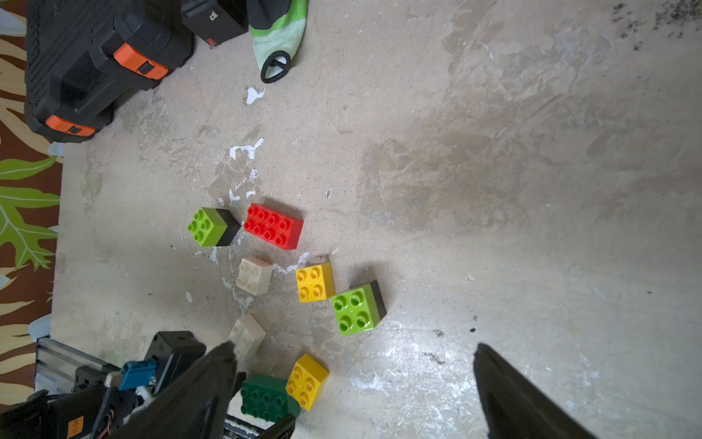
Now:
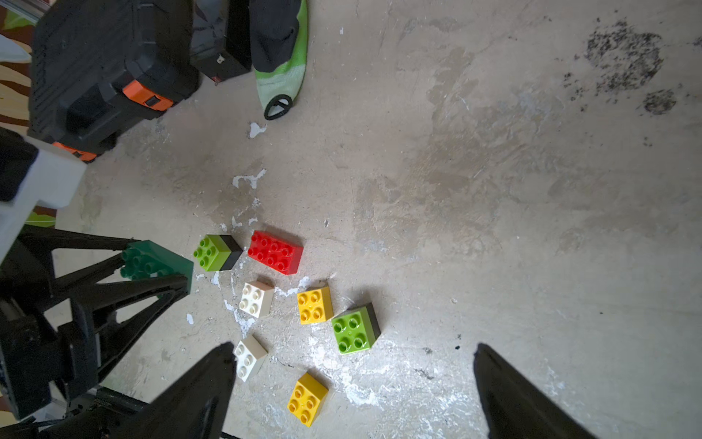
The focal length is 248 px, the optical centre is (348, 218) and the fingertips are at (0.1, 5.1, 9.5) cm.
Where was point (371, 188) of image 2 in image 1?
[378, 154]
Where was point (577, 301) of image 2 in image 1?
[619, 278]
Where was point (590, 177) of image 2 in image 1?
[642, 131]
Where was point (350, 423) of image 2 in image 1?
[352, 407]
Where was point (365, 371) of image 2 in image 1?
[369, 354]
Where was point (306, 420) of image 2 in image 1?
[306, 403]
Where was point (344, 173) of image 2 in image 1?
[348, 138]
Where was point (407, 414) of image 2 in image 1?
[415, 400]
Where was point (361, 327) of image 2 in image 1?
[364, 306]
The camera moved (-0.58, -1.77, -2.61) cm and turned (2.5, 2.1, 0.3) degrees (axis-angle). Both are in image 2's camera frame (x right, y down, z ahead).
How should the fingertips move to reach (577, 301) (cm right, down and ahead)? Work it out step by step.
Match in image 1: (619, 278)
Lens distortion: small
With the camera's turn undone = (619, 278) rotated by (-2.5, -2.1, -0.3) degrees = (603, 286)
Disparity in x = 603 - 577 = 26 px
Pixels from centre = 603 - 348 = 255 px
Depth = (focal length * move right - pixels from centre * move ahead) / disparity = (248 * (-0.58) - 255 * (-2.61)) / 26 = (-143.84 - (-665.55)) / 26 = 521.71 / 26 = 20.1 cm
Right of the camera ≈ 18.6 cm
Down from the camera ≈ 6.3 cm
Offset = (right, down, depth) - fingertips = (18.6, 6.3, 20.1) - (0.1, 5.1, 9.5) = (18.5, 1.2, 10.6) cm
Would the fingertips close on that exact spot? no
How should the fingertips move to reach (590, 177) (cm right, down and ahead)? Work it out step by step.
Match in image 1: (642, 131)
Lens distortion: small
With the camera's turn undone = (642, 131) rotated by (-2.5, -2.1, -0.3) degrees = (617, 145)
Disparity in y = 145 - 177 = -32 px
Pixels from centre = 145 - 218 = -73 px
Depth = (focal length * move down - pixels from centre * move ahead) / disparity = (248 * (-1.77) - (-73) * (-2.61)) / (-32) = (-438.96 - 190.53) / (-32) = -629.49 / (-32) = 19.7 cm
Right of the camera ≈ 19.3 cm
Down from the camera ≈ -3.0 cm
Offset = (right, down, depth) - fingertips = (19.3, -3.0, 19.7) - (0.1, 5.1, 9.5) = (19.2, -8.1, 10.2) cm
Would the fingertips close on that exact spot? no
